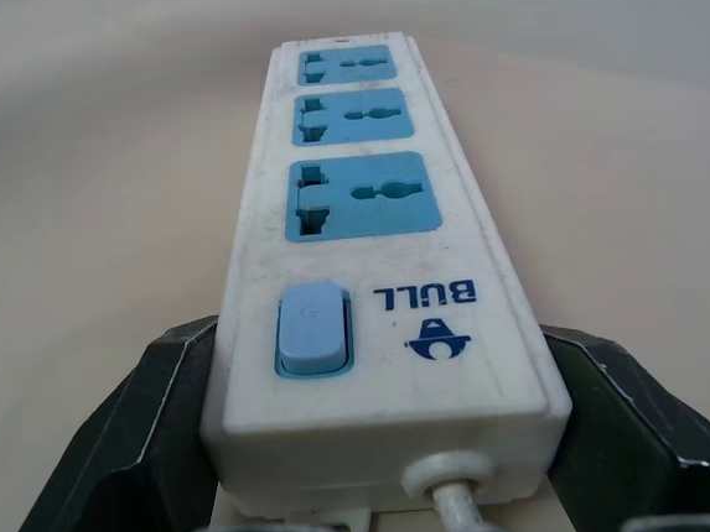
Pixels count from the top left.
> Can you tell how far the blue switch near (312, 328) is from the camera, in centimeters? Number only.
7.6
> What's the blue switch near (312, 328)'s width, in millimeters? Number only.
11
